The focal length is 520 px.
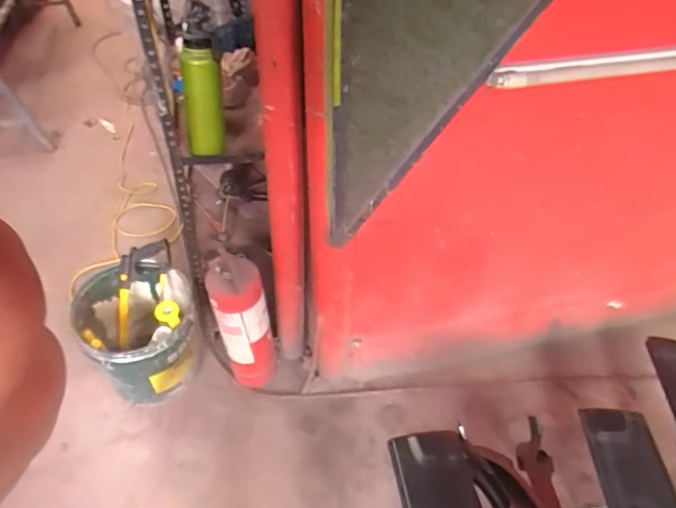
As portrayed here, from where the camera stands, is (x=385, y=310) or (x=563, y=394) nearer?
(x=385, y=310)

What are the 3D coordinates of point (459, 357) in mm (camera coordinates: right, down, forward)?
(349, 296, 1503)

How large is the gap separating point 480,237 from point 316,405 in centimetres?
63.2

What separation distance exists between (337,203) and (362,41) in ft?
1.076

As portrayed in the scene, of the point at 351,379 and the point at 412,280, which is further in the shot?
the point at 351,379

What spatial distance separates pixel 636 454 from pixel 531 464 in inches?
7.85

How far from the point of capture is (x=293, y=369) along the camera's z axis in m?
1.506

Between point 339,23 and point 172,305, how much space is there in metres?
0.773

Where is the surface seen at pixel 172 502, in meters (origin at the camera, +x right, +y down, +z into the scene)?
(-0.407, 0.611, 1.266)

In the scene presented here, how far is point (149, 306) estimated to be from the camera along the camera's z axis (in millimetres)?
1515

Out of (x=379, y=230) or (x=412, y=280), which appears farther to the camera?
(x=412, y=280)

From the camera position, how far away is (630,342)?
1.630 m

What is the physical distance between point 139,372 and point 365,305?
59.5 centimetres

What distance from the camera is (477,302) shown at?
139.5cm

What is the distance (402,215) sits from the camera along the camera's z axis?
1117 mm

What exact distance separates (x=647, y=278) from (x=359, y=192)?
3.191ft

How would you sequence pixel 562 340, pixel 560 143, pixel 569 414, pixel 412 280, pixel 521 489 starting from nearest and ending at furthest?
pixel 521 489 → pixel 560 143 → pixel 412 280 → pixel 569 414 → pixel 562 340

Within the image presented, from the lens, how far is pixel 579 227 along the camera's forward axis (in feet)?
4.318

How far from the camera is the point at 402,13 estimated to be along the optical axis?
0.804 meters

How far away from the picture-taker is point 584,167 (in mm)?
1174

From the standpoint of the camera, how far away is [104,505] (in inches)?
49.28

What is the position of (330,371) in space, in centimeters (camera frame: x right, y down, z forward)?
(-2.2, 32.3, 143.0)

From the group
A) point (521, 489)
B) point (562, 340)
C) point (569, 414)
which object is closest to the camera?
point (521, 489)
